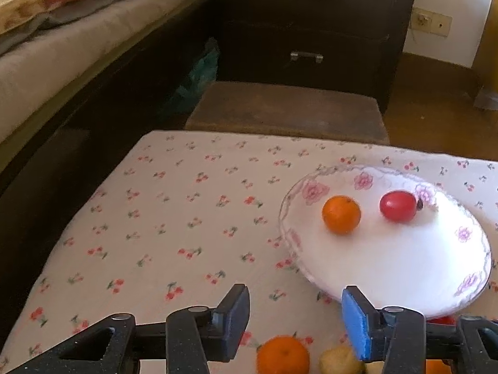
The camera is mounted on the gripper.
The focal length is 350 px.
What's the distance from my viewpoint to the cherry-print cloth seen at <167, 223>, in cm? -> Close to 30.3 centimeters.
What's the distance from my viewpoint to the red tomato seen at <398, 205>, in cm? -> Close to 32.0 centimeters.
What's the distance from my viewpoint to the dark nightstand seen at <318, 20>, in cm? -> Close to 87.2 centimeters.
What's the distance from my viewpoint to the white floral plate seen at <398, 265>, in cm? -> Close to 29.2 centimeters.
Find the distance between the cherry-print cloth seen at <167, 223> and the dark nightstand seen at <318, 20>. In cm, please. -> Roughly 80.4 centimeters.
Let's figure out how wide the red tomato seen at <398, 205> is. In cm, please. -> The red tomato seen at <398, 205>: about 3.6 centimeters.
